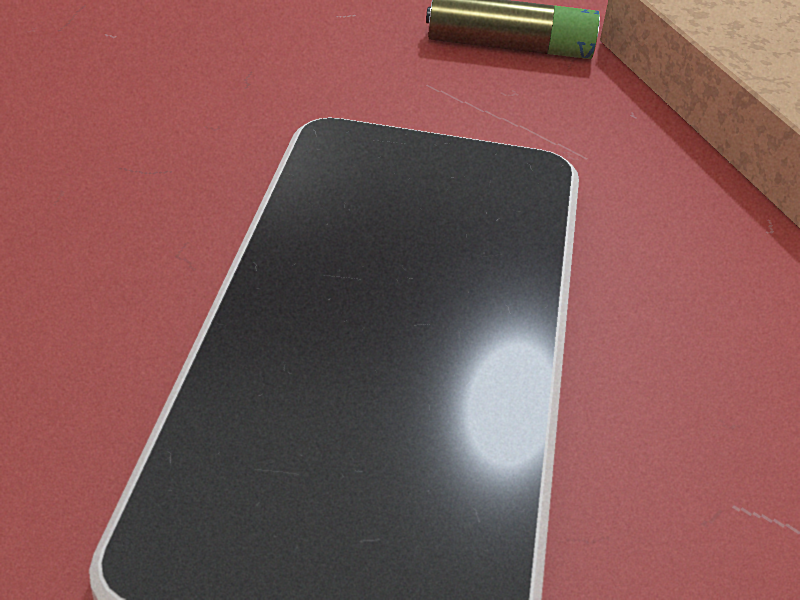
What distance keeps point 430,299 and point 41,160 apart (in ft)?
0.360

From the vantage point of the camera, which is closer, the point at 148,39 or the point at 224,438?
the point at 224,438

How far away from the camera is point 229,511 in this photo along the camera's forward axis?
18.0 centimetres

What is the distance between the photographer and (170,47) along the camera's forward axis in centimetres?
31.3

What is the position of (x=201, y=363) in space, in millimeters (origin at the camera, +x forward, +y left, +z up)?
(205, 38, -12)

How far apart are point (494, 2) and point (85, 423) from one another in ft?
0.600

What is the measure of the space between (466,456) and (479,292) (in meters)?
0.046

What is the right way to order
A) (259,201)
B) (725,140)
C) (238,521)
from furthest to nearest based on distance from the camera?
(725,140)
(259,201)
(238,521)

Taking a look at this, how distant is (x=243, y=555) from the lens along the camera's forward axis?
0.173 m

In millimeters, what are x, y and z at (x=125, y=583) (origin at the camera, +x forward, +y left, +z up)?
(168, 43, -44)

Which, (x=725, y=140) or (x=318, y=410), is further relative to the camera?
(x=725, y=140)

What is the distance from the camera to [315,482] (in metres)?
0.185

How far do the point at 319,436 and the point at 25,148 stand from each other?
0.127 m

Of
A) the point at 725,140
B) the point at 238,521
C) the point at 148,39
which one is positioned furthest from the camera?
the point at 148,39

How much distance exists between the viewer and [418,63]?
0.316 m

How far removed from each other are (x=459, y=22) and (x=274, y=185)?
3.87 inches

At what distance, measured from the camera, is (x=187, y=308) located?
0.751ft

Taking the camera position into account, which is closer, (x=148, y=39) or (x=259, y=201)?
(x=259, y=201)

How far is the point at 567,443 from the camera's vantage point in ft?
0.680

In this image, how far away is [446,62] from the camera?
31.8 cm

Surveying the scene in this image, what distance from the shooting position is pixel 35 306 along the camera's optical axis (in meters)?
0.226

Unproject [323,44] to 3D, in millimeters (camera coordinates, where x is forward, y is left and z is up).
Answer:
(321, 23, 77)

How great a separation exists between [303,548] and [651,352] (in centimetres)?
9.2
